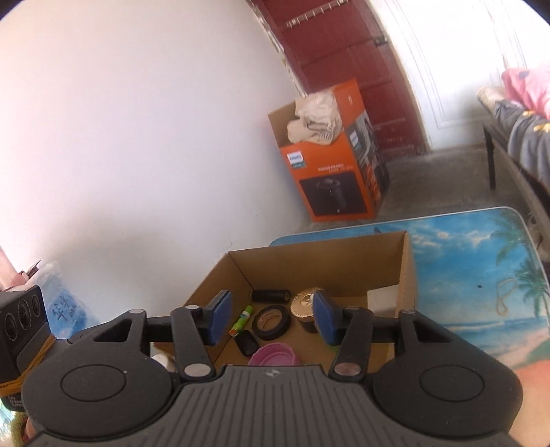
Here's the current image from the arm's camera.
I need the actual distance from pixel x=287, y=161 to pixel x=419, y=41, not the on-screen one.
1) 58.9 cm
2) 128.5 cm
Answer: 2
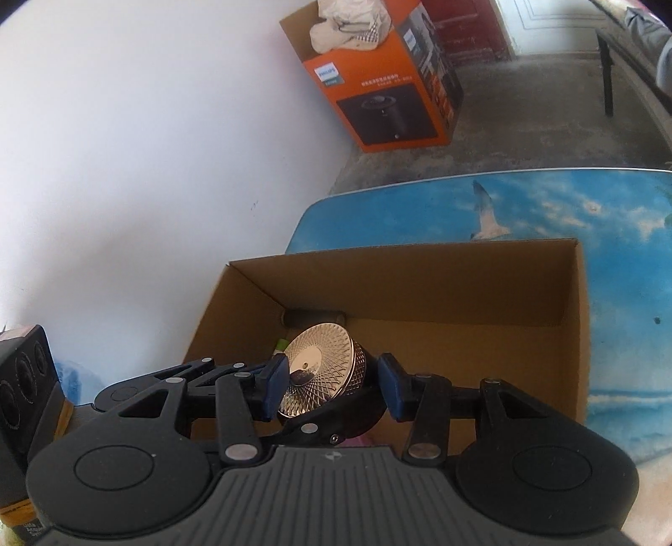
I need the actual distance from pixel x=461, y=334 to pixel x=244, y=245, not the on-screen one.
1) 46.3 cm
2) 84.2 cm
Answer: 2
